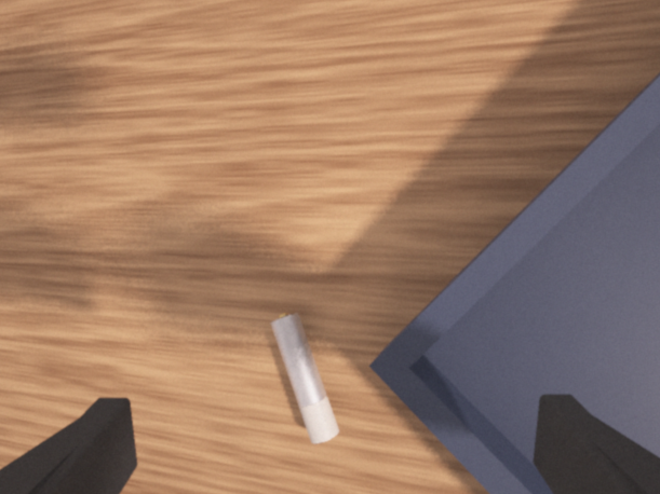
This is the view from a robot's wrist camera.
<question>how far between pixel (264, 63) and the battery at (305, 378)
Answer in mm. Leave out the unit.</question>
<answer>120</answer>
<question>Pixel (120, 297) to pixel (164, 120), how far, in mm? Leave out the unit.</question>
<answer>77</answer>
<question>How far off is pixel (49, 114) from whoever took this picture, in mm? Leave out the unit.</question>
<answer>197</answer>
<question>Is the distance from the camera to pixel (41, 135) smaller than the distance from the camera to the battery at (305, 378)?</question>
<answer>no</answer>
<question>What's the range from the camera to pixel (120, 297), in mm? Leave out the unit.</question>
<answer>182</answer>
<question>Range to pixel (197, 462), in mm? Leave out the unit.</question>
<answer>169</answer>
